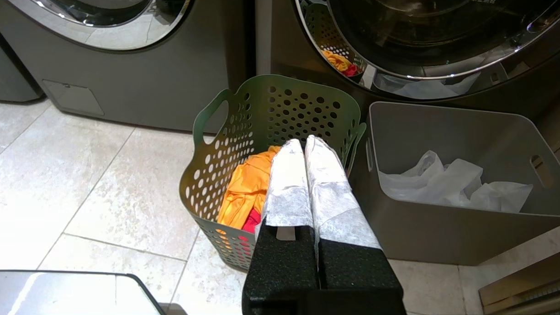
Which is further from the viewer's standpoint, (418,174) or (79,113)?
(79,113)

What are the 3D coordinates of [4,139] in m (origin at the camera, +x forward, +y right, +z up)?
(0.918, -0.868, 0.055)

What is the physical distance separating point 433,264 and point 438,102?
0.405 meters

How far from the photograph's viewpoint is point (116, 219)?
0.773m

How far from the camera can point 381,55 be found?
2.029 feet

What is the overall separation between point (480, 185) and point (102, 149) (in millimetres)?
1051

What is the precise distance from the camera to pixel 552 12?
0.498 metres

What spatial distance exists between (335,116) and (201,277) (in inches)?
19.67

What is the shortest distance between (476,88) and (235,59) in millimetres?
551

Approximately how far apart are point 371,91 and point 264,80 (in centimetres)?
24.9

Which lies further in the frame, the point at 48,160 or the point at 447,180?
the point at 48,160

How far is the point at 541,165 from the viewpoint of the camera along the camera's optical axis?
1.984 feet

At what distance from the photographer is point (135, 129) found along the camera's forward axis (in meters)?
0.970

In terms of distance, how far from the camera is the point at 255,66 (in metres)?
0.784

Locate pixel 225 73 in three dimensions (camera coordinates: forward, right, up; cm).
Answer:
(76.7, -14.2, 21.9)

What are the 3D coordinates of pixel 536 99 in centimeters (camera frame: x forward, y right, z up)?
(63.1, 55.6, 12.5)

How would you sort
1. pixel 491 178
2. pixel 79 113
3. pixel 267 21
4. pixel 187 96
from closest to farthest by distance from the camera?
pixel 267 21, pixel 491 178, pixel 187 96, pixel 79 113

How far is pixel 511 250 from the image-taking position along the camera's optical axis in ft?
2.507

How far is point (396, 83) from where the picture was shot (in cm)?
64.7

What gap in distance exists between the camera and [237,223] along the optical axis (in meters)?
0.663

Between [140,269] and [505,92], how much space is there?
0.913 metres

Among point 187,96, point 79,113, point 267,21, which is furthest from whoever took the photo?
point 79,113
